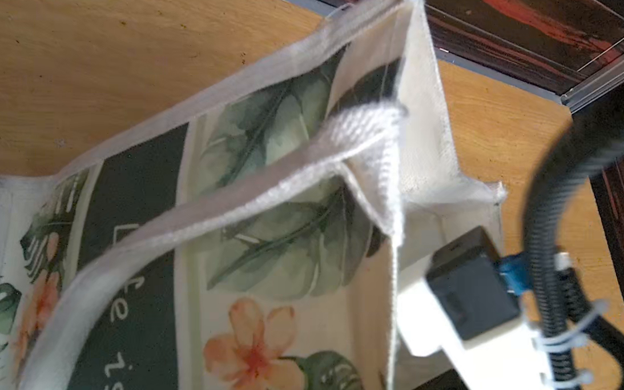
**Give me the range from the camera to the spot at column 55, row 329. Answer in millimetres.**
166 mm

**For the spot at column 192, row 273 and the spot at column 265, row 365, whose distance to the camera is larger?**
The spot at column 192, row 273

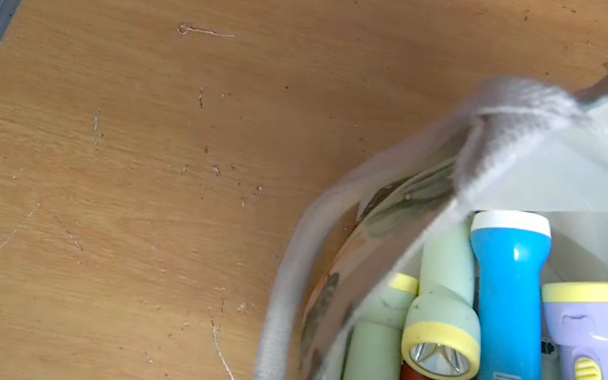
**Give me the range from the camera to the spot at column 491, row 271. Answer in millimetres.**
227 mm

**For the spot at column 129, row 242 and the spot at column 489, row 0, whose distance to the camera is larger?**
The spot at column 489, row 0

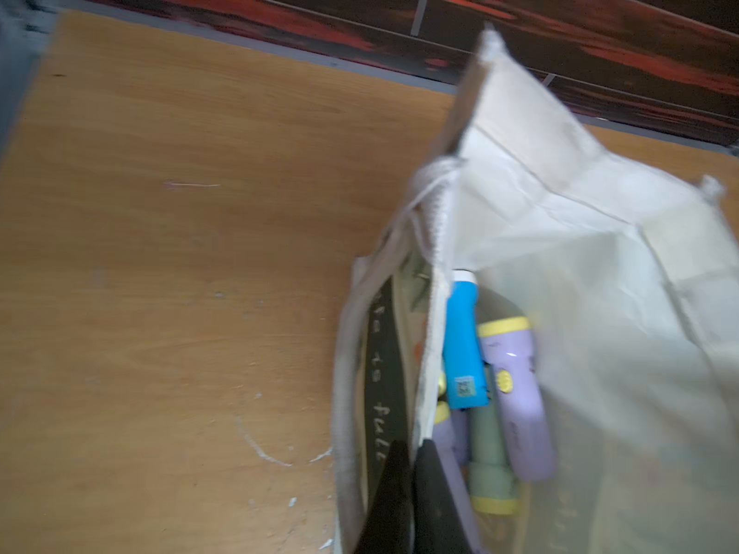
**Give me the range from the camera to the spot at column 581, row 182. Answer in millimetres.**
137 mm

**For the spot at column 45, row 224 and the spot at column 662, row 189, whose distance to the camera is larger?**
The spot at column 45, row 224

